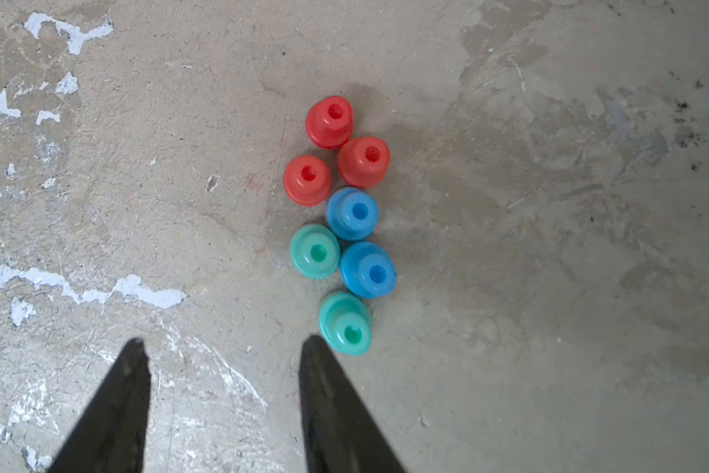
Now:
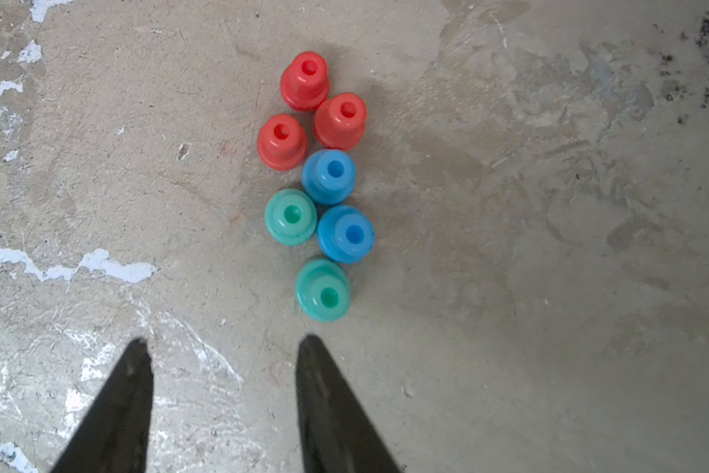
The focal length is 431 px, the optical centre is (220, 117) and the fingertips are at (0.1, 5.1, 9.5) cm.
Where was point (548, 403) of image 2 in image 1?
[559, 438]
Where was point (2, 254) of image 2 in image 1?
[40, 277]
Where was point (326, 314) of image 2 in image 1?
[350, 349]
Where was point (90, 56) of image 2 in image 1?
[124, 89]
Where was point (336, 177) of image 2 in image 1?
[360, 218]
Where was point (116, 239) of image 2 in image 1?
[147, 266]
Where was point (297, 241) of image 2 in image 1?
[321, 276]
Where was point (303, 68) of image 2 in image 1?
[330, 111]
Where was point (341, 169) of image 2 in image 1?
[365, 212]
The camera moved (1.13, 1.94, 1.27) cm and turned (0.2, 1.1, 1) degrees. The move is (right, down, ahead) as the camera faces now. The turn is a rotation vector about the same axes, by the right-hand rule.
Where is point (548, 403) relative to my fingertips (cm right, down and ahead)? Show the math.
In image 1: (559, 438)
Lens distortion: small, but non-square pixels can throw off triangulation
Estimated depth ≈ 19.7 cm
Right of the camera ≈ 15.1 cm
Down from the camera ≈ 12.3 cm
From the fingertips = (right, down, depth) − fingertips = (15.1, 12.3, 19.7) − (0.1, 5.1, 9.5) = (15.0, 7.2, 10.2) cm
Is that point where the fingertips would close? no
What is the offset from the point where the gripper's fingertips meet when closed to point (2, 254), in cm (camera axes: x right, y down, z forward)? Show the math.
In image 1: (40, 277)
Lens distortion: small
Without the rotation = (40, 277) rotated by (-0.2, -1.1, -1) degrees = (33, 283)
Shift in x = 33 − 2 = 31 px
Pixels from centre = 33 − 220 = -187 px
Depth = (focal length × move right − pixels from centre × move ahead) / shift = (431 × 1.13 − (-187) × 1.27) / 31 = (487.03 − (-237.49)) / 31 = 724.52 / 31 = 23.4 cm
Right of the camera ≈ -11.9 cm
Down from the camera ≈ 7.0 cm
From the fingertips = (right, down, depth) − fingertips = (-11.9, 7.0, 23.4) − (0.1, 5.1, 9.5) = (-12.0, 1.9, 13.9) cm
Is that point where the fingertips would close? no
